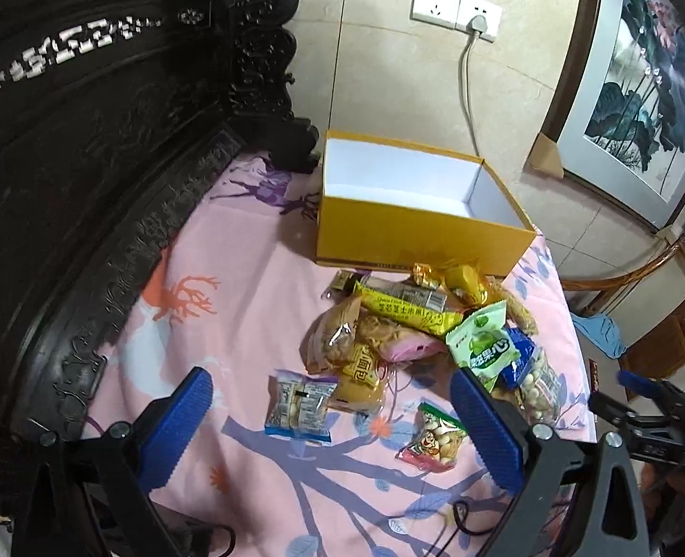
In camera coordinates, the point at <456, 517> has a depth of 22.4 cm.
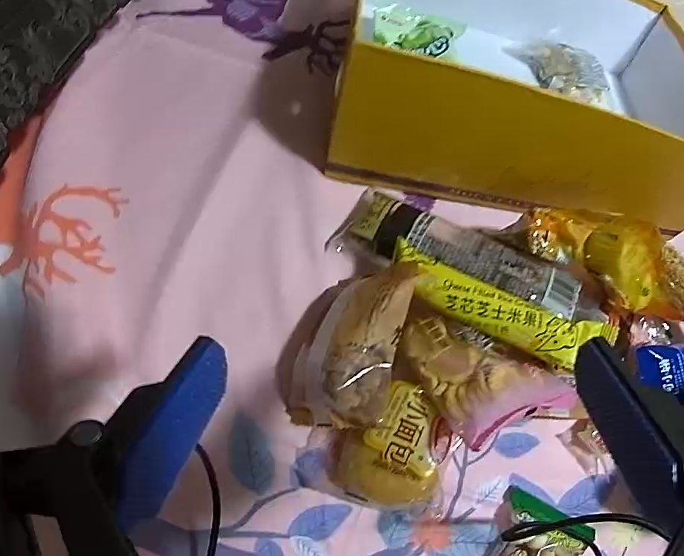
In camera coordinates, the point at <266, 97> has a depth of 33.3 cm.
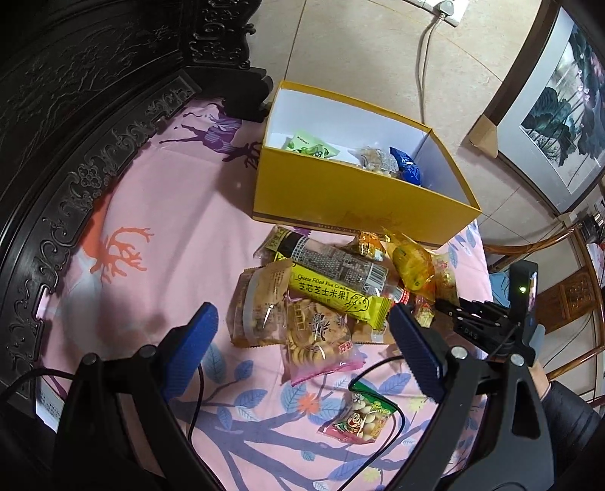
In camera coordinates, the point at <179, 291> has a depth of 23.5 cm.
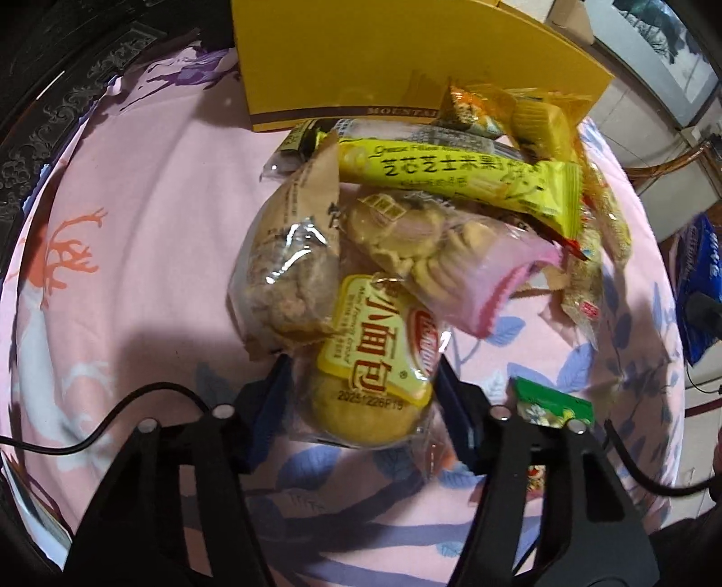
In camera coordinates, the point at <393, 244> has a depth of 10.6 cm.
